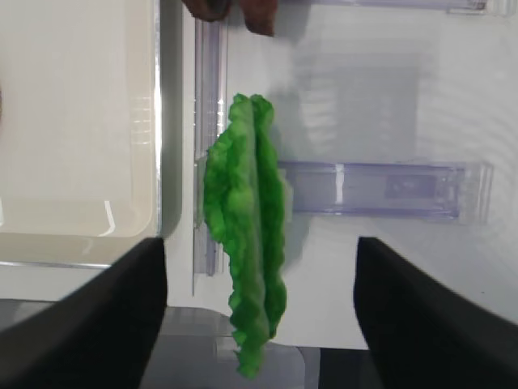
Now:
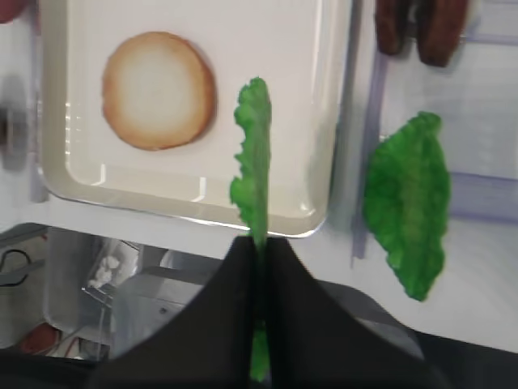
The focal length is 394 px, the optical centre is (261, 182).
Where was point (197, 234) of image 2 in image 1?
[3, 270]
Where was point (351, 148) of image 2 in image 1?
[188, 141]
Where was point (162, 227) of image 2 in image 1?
out of view
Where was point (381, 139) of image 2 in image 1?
[222, 128]
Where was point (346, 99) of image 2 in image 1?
[173, 78]
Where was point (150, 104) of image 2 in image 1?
out of view
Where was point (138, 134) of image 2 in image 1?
out of view
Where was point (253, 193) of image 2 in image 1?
moved
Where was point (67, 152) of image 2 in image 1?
out of view
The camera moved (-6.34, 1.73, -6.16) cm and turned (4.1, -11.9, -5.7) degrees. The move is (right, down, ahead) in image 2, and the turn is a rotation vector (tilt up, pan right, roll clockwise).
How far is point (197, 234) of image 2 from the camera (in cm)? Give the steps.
In image 1: (3, 270)
Lens distortion: small
Without the rotation = (3, 270) rotated by (-4.1, 11.9, 5.7) degrees = (96, 269)
Disparity in x = 96 - 197 = -101 px
Pixels from centre = 96 - 261 = -165 px
Depth = (focal length * move right - pixels from centre * move ahead) / disparity = (394 * (-6.34) - (-165) * (-6.16)) / (-101) = (-2497.96 - 1016.4) / (-101) = -3514.36 / (-101) = 34.8 cm
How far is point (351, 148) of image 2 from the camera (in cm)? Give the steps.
In image 1: (188, 141)
Lens distortion: small
Without the rotation = (188, 141) rotated by (-4.1, 11.9, 5.7) degrees = (274, 167)
Disparity in x = 274 - 351 = -77 px
Pixels from centre = 274 - 261 = 13 px
Depth = (focal length * move right - pixels from centre * move ahead) / disparity = (394 * (-6.34) - 13 * (-6.16)) / (-77) = (-2497.96 - (-80.08)) / (-77) = -2417.88 / (-77) = 31.4 cm
